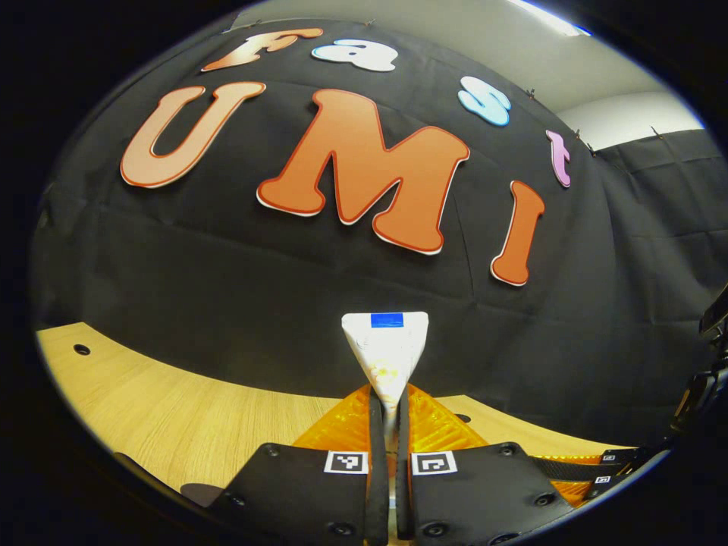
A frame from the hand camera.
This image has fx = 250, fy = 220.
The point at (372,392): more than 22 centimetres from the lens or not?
No.
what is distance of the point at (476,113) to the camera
46.9 centimetres.
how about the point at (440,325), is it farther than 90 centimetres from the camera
No.
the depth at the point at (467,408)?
48.9 centimetres.
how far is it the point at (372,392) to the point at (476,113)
73.0 centimetres.
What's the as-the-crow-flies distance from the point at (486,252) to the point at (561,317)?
42.6 centimetres.
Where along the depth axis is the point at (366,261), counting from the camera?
45.1 centimetres.
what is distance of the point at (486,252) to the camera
51.8 centimetres.
